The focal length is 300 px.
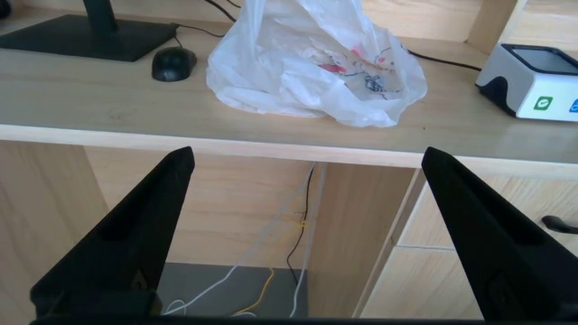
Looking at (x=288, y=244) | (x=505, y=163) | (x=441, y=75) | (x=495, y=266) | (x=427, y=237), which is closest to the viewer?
(x=495, y=266)

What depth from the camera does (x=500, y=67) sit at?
0.386 m

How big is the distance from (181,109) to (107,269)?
0.283 metres

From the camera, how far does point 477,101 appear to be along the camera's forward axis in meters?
0.396

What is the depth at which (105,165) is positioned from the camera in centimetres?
85.5

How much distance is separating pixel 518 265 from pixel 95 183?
1021mm

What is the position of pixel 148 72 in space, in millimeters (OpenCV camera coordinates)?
(-188, -137, 404)

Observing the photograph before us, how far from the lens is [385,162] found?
283 millimetres

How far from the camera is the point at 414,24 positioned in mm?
654

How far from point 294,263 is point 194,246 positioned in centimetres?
37.7

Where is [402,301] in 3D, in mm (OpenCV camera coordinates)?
(188, 206, 454)

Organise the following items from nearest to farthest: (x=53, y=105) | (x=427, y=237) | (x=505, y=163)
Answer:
(x=505, y=163) < (x=53, y=105) < (x=427, y=237)

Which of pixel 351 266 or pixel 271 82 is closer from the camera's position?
pixel 271 82

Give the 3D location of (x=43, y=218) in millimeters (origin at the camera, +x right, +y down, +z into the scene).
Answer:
(-576, 116, 698)

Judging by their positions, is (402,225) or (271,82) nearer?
(271,82)

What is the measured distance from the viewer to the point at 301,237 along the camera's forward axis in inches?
39.87

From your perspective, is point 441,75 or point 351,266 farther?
point 351,266

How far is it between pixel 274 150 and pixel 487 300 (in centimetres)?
21.4

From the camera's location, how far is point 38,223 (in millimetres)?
687

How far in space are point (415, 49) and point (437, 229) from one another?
410 mm

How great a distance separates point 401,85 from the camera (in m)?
0.357

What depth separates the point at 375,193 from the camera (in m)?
0.445

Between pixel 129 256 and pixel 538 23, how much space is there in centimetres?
76.2
